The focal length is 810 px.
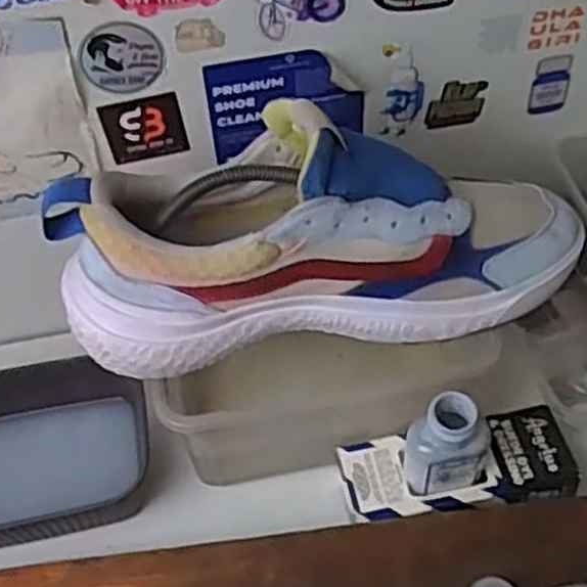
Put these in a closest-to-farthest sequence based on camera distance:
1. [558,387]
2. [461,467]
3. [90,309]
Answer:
[90,309]
[461,467]
[558,387]

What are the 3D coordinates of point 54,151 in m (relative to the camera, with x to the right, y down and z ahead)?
(-0.149, -0.088, 0.502)

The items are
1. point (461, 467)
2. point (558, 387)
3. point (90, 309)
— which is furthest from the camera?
point (558, 387)

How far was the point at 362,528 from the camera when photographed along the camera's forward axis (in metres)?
0.489

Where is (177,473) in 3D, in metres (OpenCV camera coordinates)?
(-0.077, 0.119, 0.548)

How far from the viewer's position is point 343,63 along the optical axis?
0.496 metres

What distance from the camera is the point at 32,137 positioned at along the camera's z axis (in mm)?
491

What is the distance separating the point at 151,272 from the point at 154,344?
0.154 ft

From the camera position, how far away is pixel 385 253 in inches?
17.23

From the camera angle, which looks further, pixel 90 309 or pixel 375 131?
pixel 375 131

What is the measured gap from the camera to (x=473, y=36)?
49.9 cm

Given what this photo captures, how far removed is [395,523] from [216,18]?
312mm

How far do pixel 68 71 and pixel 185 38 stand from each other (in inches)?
2.74

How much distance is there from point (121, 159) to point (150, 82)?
60 millimetres

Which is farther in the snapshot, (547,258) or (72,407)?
(72,407)

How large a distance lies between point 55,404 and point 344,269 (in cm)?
25.8

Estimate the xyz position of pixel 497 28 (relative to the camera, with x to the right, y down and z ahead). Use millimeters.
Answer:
(127, -165, 498)

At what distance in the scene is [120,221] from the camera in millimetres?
411

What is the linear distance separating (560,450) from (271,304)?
0.209 metres

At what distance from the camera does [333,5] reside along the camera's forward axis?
464 mm

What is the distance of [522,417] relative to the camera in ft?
1.742

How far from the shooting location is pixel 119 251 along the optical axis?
1.366 feet

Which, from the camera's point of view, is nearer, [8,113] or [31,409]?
[8,113]
